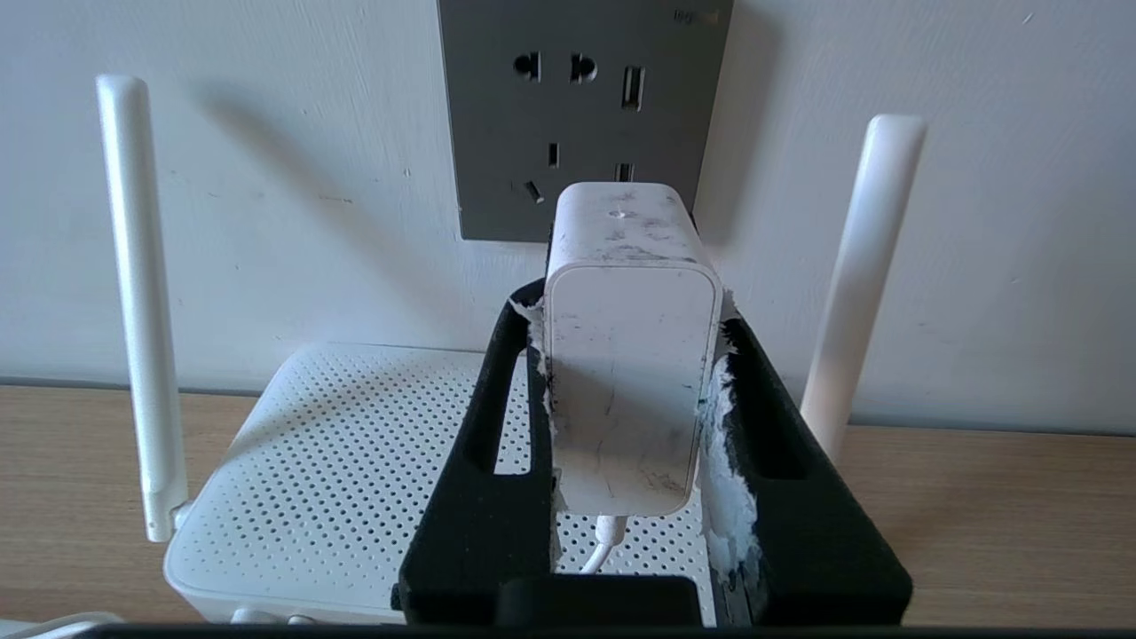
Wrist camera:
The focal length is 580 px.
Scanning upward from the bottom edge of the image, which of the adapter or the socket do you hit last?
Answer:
the socket
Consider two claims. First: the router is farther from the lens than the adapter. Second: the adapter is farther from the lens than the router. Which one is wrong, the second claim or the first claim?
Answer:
the second claim
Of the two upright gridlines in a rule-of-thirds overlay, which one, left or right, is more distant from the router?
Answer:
right
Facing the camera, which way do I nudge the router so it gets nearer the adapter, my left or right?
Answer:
left
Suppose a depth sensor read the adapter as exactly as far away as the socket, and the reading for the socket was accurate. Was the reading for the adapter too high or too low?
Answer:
too high
